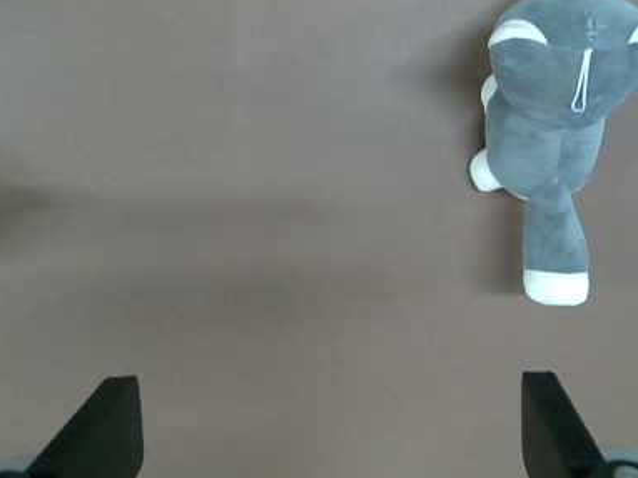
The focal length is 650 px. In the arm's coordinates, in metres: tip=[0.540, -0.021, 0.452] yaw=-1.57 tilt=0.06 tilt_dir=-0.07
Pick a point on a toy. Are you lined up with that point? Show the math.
Toy: pixel (573, 45)
Where the gripper would land: (357, 186)
Gap right in the picture ≈ 0.158 m
Gap up in the picture ≈ 0.116 m
Picture right, in the arm's axes = (cos(yaw), sin(yaw)) = (cos(-1.57), sin(-1.57)) = (0.001, -1.000)
Picture up, in the arm's axes = (-sin(yaw), cos(yaw)) = (1.000, 0.001)
Move = gap right * picture right + gap up * picture up = 0.158 * (0.001, -1.000) + 0.116 * (1.000, 0.001) = (0.116, -0.158) m
New position = tip + move = (0.540, -0.021) + (0.116, -0.158) = (0.656, -0.179) m
Distance to move = sqrt(0.116^2 + (-0.158)^2) = 0.196 m
Lined up (within 0.02 m)? 0.196 >= 0.02, so no
